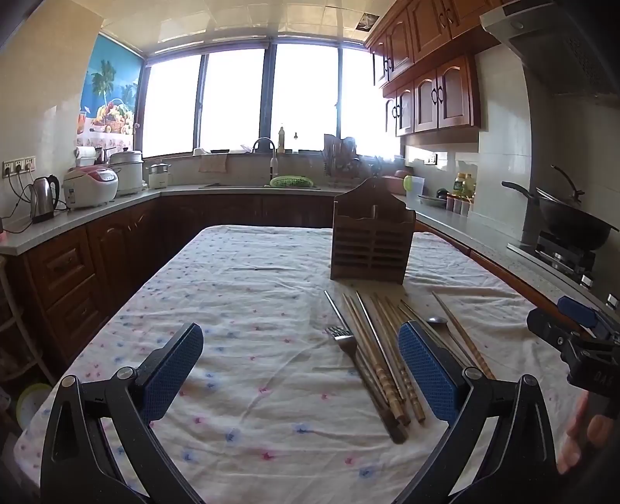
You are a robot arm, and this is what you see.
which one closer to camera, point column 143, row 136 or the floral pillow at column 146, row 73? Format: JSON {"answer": null}
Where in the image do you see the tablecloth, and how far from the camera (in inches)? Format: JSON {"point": [240, 279], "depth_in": 15.9}
